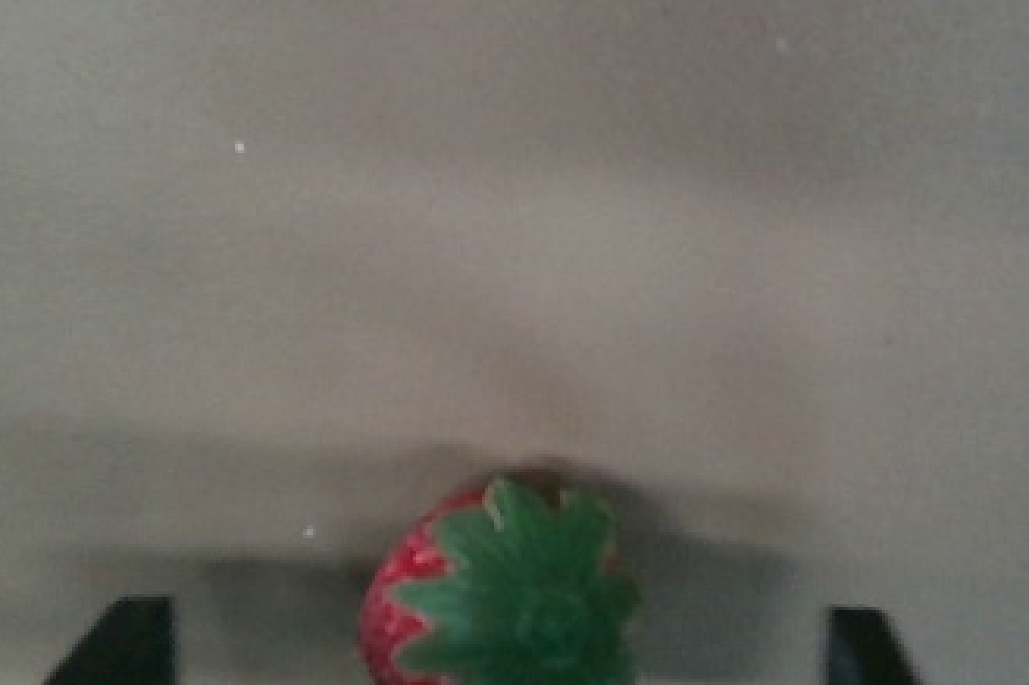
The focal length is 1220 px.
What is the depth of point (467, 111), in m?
0.137
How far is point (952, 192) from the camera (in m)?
0.140
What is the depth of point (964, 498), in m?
0.154
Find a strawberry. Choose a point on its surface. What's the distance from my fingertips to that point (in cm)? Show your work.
Where the fingertips would meet: at (510, 639), depth ~ 16.4 cm
Strawberry: at (495, 617), depth ~ 13.9 cm
Forward = object depth - fingertip depth = 13.9 - 16.4 = -2.5 cm
Right of the fingertips ~ 0.0 cm
Down from the fingertips ~ -1.2 cm
Distance = sqrt(forward**2 + right**2 + down**2) = sqrt((-2.5)**2 + 0.0**2 + (-1.2)**2) = 2.8 cm
